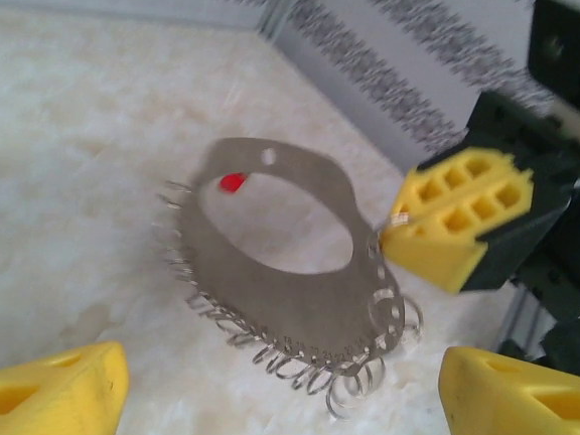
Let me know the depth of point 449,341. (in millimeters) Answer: 488 mm
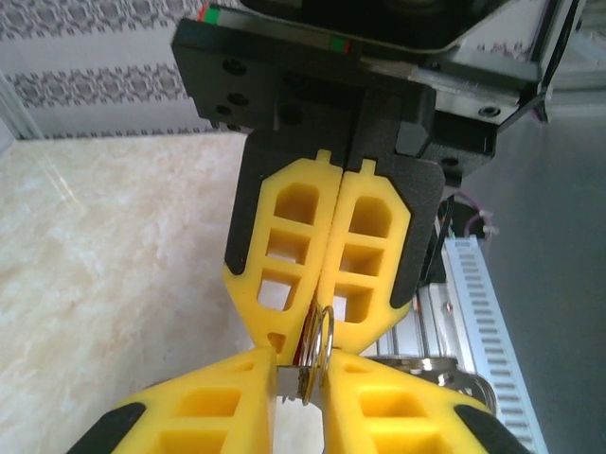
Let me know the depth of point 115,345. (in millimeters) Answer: 402 mm
